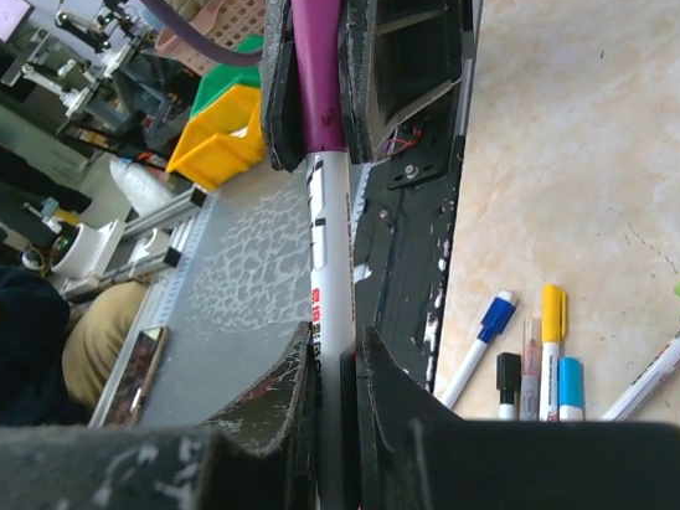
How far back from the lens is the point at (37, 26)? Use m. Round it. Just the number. 3.30
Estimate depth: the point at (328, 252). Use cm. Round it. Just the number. 11
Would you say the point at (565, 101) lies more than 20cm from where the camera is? Yes
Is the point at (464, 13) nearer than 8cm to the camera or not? No
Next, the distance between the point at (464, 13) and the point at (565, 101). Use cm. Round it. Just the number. 28
